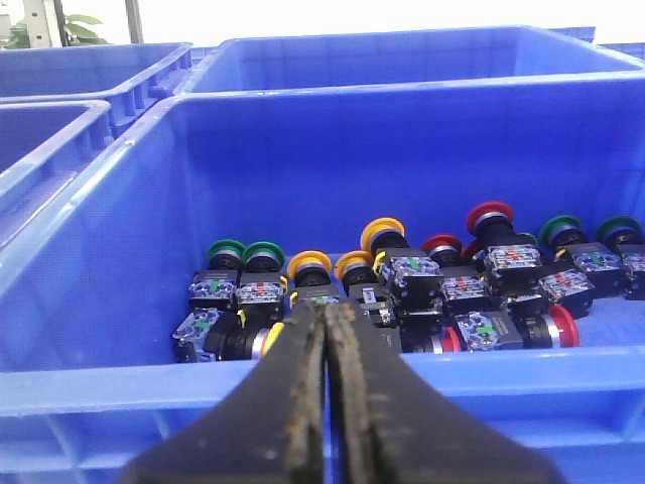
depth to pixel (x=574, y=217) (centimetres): 45.1
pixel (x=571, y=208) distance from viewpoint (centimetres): 45.5
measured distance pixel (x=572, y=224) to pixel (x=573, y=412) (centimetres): 34.0
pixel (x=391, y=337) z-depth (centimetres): 34.4
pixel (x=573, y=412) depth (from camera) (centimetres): 15.0
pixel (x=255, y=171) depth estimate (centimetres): 43.1
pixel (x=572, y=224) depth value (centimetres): 45.0
